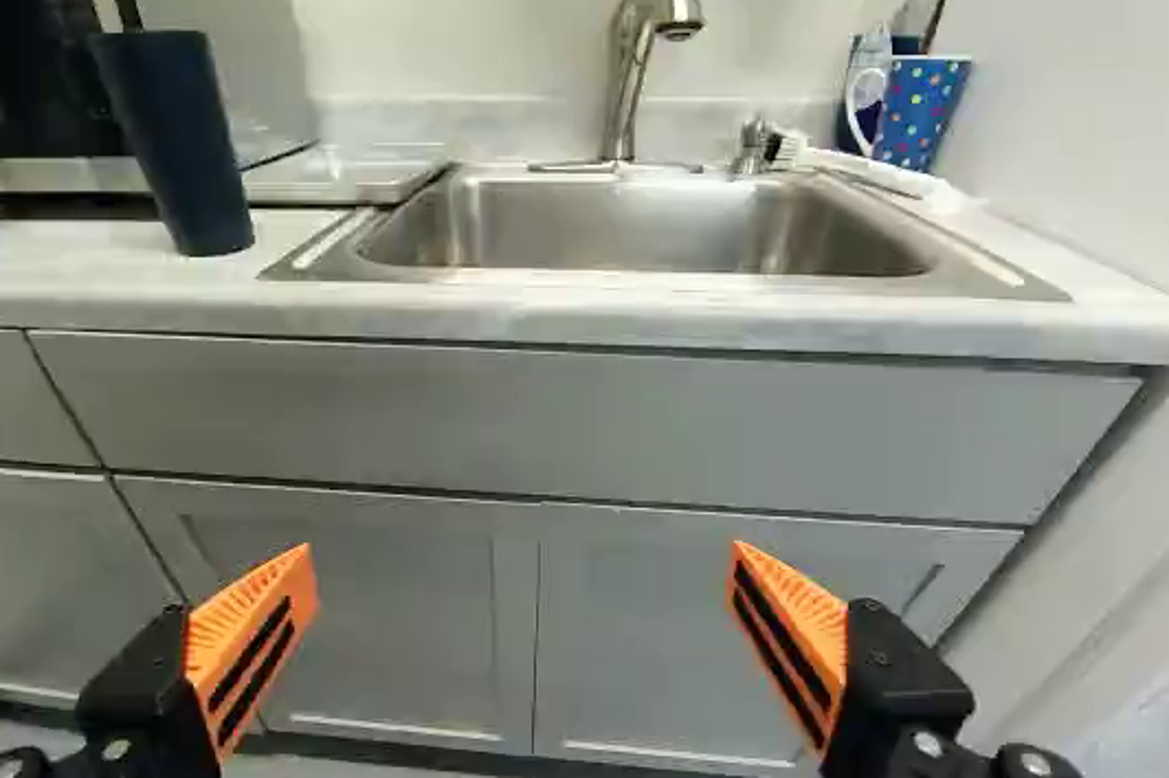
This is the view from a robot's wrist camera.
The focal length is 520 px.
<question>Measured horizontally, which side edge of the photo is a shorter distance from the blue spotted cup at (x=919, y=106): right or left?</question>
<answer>right</answer>
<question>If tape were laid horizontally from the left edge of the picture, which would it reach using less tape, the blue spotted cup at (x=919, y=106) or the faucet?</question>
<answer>the faucet</answer>
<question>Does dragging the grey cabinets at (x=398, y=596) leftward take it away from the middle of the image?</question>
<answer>yes</answer>
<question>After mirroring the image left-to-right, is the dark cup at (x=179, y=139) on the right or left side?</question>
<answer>right</answer>
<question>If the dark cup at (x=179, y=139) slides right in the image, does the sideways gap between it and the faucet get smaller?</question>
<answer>yes</answer>
